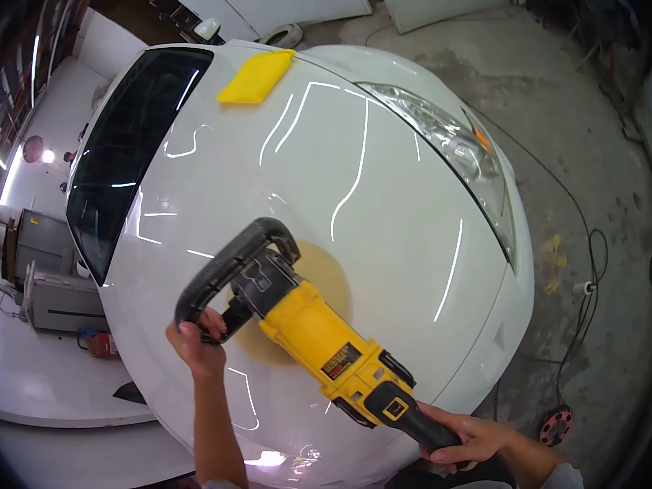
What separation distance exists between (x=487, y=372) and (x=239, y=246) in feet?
2.103

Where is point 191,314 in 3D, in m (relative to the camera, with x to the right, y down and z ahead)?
(-0.141, 0.074, 0.229)

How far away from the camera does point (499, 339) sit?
46.4 centimetres

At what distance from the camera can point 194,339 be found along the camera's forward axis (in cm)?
22.4

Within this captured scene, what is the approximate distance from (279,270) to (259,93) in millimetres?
505

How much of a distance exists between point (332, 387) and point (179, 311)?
0.614ft

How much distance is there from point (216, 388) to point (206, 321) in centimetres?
10.3

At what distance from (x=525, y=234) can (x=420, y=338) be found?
609 mm

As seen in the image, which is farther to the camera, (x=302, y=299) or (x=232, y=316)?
(x=232, y=316)

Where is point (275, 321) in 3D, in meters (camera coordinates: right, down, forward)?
(-0.058, 0.089, 0.277)

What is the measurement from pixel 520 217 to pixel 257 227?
618 mm

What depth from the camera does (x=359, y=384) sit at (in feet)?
0.775

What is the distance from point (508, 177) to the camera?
0.502 meters

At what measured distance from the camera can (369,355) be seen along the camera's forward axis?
0.848ft

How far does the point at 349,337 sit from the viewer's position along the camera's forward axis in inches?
10.61

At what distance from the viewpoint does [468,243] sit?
30.46 inches

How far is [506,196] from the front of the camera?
0.492m

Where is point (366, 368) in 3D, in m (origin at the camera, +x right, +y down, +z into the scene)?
(0.044, 0.135, 0.247)

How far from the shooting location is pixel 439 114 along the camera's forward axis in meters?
0.517
